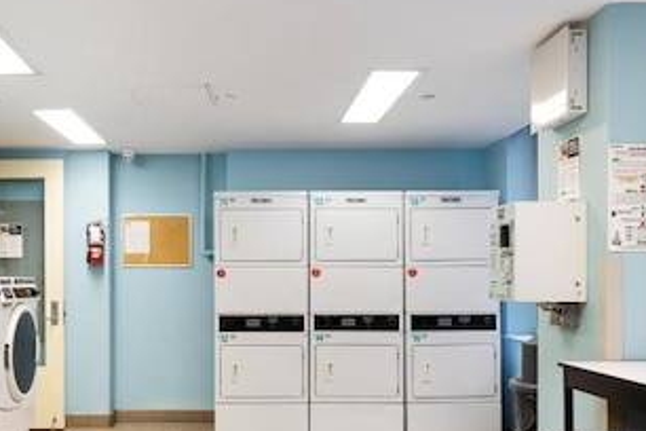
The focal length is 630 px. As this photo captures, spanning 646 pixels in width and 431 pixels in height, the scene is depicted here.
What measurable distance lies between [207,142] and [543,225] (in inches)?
131

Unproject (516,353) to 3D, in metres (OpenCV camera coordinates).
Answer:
(1.66, 1.23, 5.74)

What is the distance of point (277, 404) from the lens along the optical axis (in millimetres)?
5206

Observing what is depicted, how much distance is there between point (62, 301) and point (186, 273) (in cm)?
122

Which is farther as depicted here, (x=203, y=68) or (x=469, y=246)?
(x=469, y=246)

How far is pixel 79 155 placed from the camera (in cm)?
587

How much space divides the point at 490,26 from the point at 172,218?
12.0ft

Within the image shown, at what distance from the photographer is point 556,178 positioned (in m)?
3.68

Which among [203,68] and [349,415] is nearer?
[203,68]

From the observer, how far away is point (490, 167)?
6.35 meters

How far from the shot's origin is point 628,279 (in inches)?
124

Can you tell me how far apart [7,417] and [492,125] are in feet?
14.1

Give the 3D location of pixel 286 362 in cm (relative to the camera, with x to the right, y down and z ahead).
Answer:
(-33, 125, 527)

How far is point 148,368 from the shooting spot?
233 inches

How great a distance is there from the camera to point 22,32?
10.4ft

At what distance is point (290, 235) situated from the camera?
5395mm

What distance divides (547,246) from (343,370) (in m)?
2.49

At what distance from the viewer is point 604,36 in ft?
10.9

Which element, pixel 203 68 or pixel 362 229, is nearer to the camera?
pixel 203 68

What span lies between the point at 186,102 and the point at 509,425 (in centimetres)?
385

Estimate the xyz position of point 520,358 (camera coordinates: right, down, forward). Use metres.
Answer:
(1.59, 1.19, 5.38)
